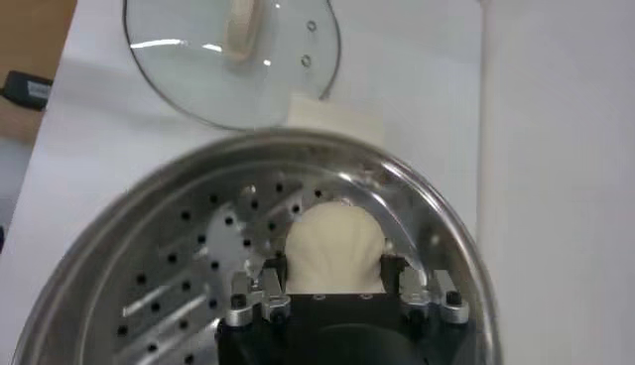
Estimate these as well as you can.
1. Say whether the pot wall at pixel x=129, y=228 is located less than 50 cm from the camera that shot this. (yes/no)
Yes.
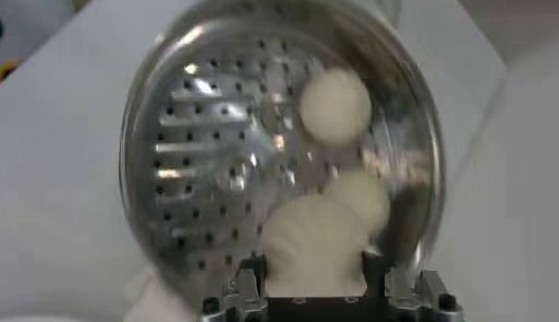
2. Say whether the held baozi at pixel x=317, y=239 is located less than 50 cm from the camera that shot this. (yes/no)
Yes.
